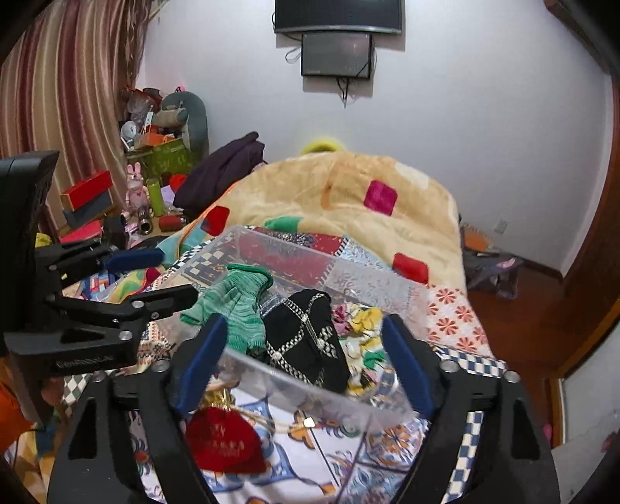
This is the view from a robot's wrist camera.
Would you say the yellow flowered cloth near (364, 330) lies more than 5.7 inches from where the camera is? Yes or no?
Yes
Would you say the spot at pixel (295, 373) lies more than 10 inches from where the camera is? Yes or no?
No
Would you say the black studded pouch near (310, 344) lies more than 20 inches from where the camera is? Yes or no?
No
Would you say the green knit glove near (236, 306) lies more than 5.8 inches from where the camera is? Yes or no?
Yes
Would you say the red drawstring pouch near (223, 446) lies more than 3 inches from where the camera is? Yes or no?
Yes
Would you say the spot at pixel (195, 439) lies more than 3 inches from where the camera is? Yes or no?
Yes
